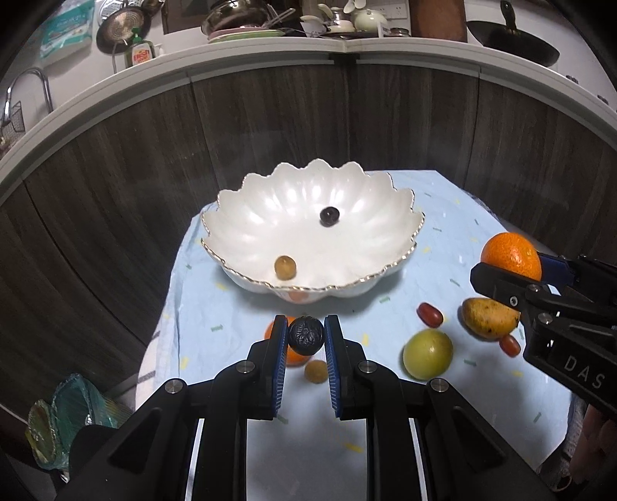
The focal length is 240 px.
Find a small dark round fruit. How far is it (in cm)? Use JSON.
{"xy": [306, 334], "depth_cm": 11.8}
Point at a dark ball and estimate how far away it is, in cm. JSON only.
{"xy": [329, 215], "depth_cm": 34.0}
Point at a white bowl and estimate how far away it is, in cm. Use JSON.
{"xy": [246, 219], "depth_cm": 35.5}
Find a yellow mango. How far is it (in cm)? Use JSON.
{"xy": [488, 317], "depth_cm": 18.8}
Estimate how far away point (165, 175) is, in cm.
40.0
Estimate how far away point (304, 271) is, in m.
0.293
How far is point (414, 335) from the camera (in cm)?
18.9
